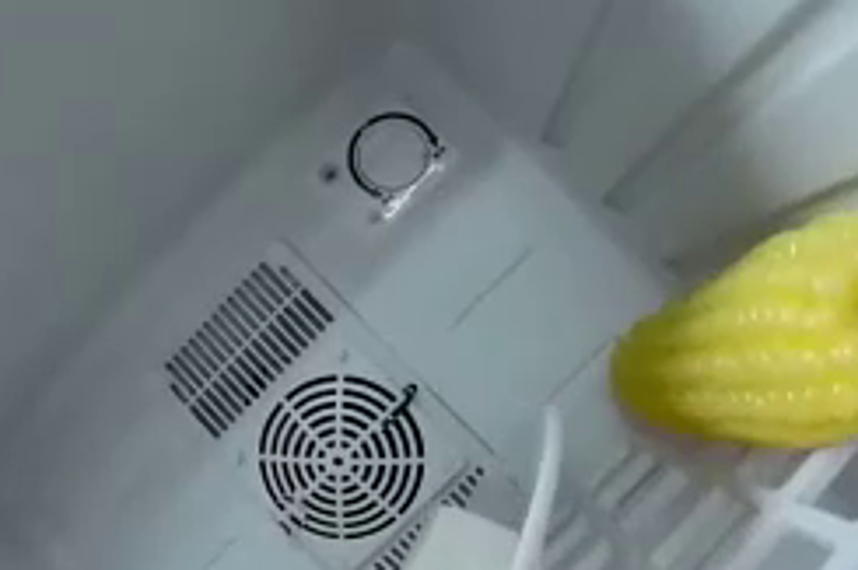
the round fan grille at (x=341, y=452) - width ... 8.3 centimeters
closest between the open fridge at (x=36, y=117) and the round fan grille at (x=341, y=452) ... The open fridge
